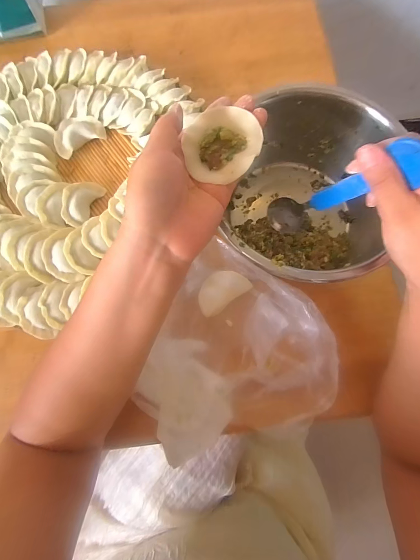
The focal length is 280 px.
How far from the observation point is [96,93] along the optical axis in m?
0.377

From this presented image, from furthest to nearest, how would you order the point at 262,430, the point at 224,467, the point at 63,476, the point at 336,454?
the point at 336,454
the point at 224,467
the point at 262,430
the point at 63,476

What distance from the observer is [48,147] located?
36.2 centimetres

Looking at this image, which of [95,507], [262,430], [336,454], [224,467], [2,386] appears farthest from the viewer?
[336,454]

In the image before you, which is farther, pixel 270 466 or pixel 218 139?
pixel 270 466

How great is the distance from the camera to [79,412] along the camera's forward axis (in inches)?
8.62

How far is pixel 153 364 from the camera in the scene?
302mm

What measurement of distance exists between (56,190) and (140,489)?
15.45 inches

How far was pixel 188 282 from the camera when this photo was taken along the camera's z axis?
326 mm

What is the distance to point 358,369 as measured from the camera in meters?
0.335

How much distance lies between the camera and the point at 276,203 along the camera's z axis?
11.75 inches

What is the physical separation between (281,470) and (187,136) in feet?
1.613

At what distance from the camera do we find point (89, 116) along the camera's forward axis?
1.225 feet

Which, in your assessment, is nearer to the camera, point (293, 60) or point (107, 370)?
point (107, 370)

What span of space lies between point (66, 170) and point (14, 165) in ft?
0.190

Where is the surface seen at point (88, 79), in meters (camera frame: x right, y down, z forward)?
(-0.171, -0.282, 0.393)

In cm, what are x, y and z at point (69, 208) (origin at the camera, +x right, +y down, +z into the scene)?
(-16.9, -8.5, 33.4)

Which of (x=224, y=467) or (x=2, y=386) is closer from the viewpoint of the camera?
(x=2, y=386)

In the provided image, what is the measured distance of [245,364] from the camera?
0.316m

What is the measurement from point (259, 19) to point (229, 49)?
6.9 cm

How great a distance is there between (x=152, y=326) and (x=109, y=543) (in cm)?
38.1

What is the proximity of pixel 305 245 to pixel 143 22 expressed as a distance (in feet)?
1.487

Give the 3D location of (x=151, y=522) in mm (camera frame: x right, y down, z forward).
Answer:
(-75, 312, 358)
